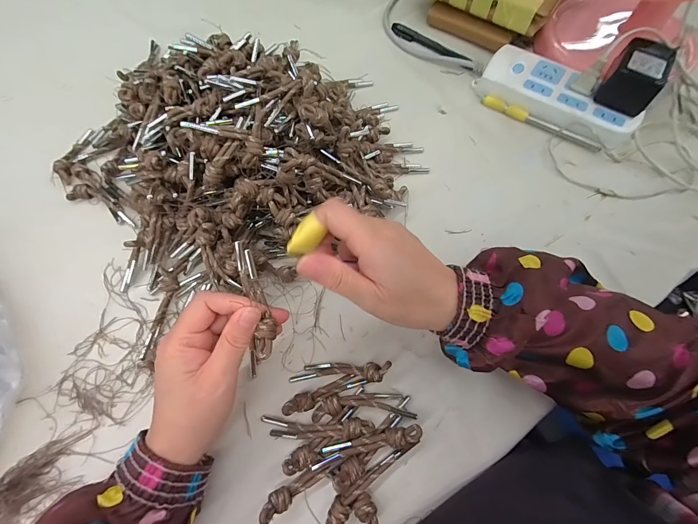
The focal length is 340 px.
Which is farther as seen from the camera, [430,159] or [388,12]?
[388,12]

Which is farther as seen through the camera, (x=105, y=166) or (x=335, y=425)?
(x=105, y=166)

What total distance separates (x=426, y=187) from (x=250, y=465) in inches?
12.61

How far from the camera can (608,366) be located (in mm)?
222

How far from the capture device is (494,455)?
26.8 centimetres

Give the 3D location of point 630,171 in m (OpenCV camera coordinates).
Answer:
(0.319, -0.102, 0.377)

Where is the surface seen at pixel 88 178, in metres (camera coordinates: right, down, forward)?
(-0.296, -0.094, 0.383)

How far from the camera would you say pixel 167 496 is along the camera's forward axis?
0.212m

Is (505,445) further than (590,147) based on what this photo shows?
No

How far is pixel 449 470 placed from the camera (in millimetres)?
270

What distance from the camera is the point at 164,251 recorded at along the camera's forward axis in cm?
34.3

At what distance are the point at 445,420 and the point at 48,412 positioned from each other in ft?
1.134

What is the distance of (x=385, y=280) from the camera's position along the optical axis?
0.211 meters

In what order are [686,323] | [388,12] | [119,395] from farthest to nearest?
[388,12] > [119,395] > [686,323]

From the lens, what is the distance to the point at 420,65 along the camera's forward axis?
0.458 m

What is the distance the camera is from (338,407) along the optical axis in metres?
0.281

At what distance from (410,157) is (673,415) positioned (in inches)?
12.63

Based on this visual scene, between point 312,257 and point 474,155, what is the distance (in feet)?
0.937

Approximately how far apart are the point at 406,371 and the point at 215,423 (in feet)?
0.533

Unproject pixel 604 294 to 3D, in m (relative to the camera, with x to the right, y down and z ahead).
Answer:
(0.195, 0.025, 0.254)

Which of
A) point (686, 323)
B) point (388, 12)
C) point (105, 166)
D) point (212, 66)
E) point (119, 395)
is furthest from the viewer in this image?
point (388, 12)

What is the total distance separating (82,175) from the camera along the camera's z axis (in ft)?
1.253

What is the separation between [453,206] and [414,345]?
0.162 m
